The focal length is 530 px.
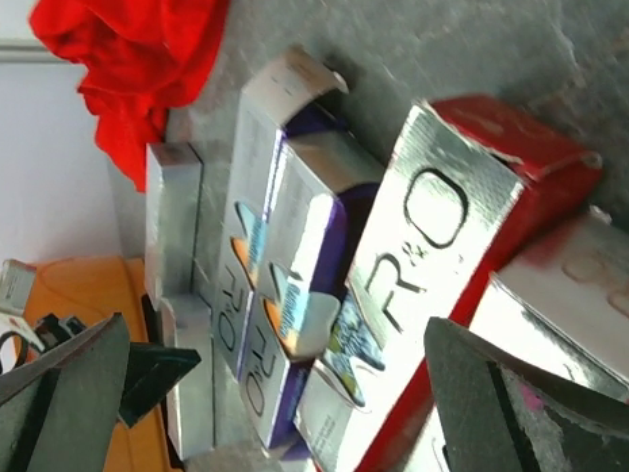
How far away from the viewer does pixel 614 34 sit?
0.16 meters

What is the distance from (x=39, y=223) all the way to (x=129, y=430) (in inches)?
15.65

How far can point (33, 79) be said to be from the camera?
0.86 m

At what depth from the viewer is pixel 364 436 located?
0.22 meters

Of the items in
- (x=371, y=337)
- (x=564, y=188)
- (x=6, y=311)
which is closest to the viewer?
(x=564, y=188)

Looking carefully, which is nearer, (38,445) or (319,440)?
(38,445)

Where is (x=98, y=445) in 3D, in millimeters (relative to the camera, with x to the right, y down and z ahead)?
(-51, 50, 120)

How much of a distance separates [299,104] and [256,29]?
0.12 meters

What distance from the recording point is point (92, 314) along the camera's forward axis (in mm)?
636

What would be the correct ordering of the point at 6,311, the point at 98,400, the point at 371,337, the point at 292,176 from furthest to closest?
the point at 6,311
the point at 292,176
the point at 371,337
the point at 98,400

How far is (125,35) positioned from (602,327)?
43.0 cm

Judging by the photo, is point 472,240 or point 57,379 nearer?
point 57,379

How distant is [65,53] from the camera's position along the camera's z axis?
1.687 ft

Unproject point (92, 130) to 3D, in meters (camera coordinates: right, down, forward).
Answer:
(-0.384, -0.183, 0.898)

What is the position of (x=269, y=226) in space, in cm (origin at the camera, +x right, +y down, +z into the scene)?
(-2.3, -0.5, 27.2)

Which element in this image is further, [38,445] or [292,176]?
[292,176]

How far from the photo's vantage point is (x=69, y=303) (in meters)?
0.63

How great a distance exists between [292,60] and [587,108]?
149mm

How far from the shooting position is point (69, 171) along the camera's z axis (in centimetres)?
87.3

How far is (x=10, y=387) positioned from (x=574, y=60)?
0.18 meters

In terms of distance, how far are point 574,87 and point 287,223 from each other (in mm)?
133

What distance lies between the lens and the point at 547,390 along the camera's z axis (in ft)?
0.31

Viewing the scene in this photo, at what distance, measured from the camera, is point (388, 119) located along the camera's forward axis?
0.808 feet
